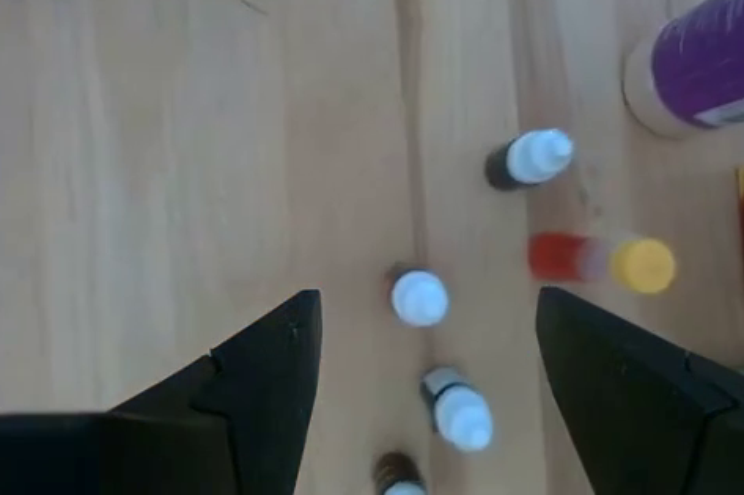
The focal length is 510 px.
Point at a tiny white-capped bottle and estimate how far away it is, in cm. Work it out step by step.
Position in the image: (527, 162)
Edges: (517, 139), (543, 182)
Size in pixels = sqrt((543 - 517)**2 + (182 - 139)**2) = 50 px
Physical size ~ 1.7 cm
Depth = focal length * physical size / size in pixels = 510 * 1.7 / 50 = 17.3 cm
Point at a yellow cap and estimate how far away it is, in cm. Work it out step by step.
Position in the image: (644, 264)
Edges: (611, 266), (675, 266)
Size in pixels = 675 - 611 = 64 px
Physical size ~ 1.8 cm
Depth = focal length * physical size / size in pixels = 510 * 1.8 / 64 = 14.3 cm
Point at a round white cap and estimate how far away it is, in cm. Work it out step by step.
Position in the image: (419, 297)
Edges: (411, 273), (428, 325)
Size in pixels = sqrt((428 - 411)**2 + (325 - 273)**2) = 55 px
Physical size ~ 1.8 cm
Depth = focal length * physical size / size in pixels = 510 * 1.8 / 55 = 16.7 cm
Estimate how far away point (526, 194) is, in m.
0.208
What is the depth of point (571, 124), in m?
0.211
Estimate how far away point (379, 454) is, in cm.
19.9
